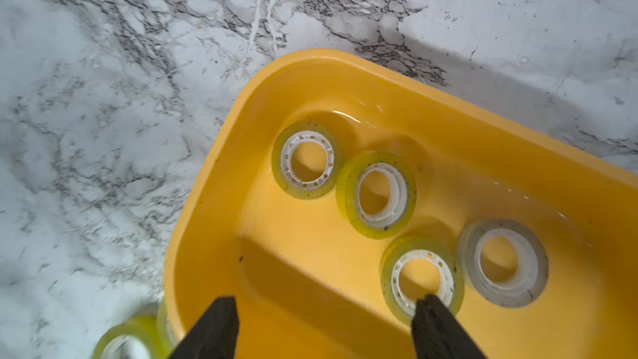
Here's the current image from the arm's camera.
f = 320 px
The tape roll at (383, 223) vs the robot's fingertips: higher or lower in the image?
Higher
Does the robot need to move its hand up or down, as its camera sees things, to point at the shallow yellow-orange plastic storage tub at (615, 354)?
Down
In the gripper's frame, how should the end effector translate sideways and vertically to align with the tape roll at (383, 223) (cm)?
Right 3.3 cm, then down 4.6 cm
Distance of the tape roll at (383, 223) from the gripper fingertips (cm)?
Roughly 11.0 cm
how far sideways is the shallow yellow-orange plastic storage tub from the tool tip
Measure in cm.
Right 15.7 cm
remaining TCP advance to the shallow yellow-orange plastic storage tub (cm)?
Roughly 4.8 cm
